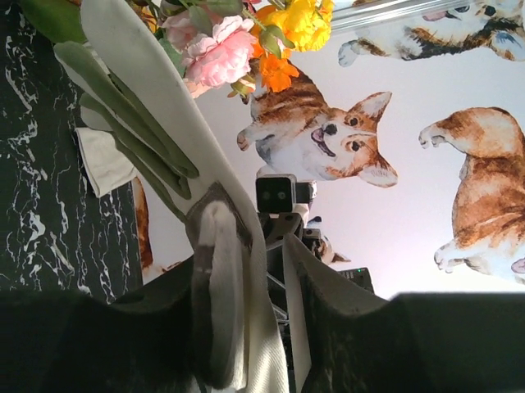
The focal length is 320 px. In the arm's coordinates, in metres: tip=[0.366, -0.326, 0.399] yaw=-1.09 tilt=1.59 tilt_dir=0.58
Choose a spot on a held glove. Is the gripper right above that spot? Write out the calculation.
Held glove: pixel (157, 90)
Spot straight below the gripper: left of the image
Gap right in the image ≈ -0.076 m (measured parallel to the ground, though from here the point appears right of the landing spot)
Gap up in the image ≈ 0.004 m
Image right, in the arm's axes = (cos(yaw), sin(yaw)) = (cos(-1.09), sin(-1.09)) = (0.462, -0.887)
Image up, in the arm's axes = (-sin(yaw), cos(yaw)) = (0.887, 0.462)
Move = gap right × image right + gap up × image up = -0.076 × (0.462, -0.887) + 0.004 × (0.887, 0.462) = (-0.032, 0.069) m
Goal = tip + move = (0.366, -0.326) + (-0.032, 0.069) = (0.334, -0.257) m
Length of the move = √((-0.032)² + 0.069²) = 0.076 m
Lined up (within 0.02 m)? 0.076 ≥ 0.02, so no
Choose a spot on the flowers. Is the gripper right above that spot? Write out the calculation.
Flowers: pixel (246, 41)
Spot straight below the gripper: left of the image
Gap right in the image ≈ -0.019 m (measured parallel to the ground, though from here the point appears right of the landing spot)
Gap up in the image ≈ 0.223 m
Image right, in the arm's axes = (cos(yaw), sin(yaw)) = (cos(-1.09), sin(-1.09)) = (0.462, -0.887)
Image up, in the arm's axes = (-sin(yaw), cos(yaw)) = (0.887, 0.462)
Move = gap right × image right + gap up × image up = -0.019 × (0.462, -0.887) + 0.223 × (0.887, 0.462) = (0.189, 0.120) m
Goal = tip + move = (0.366, -0.326) + (0.189, 0.120) = (0.555, -0.206) m
Length of the move = √(0.189² + 0.120²) = 0.224 m
Lined up (within 0.02 m)? 0.224 ≥ 0.02, so no
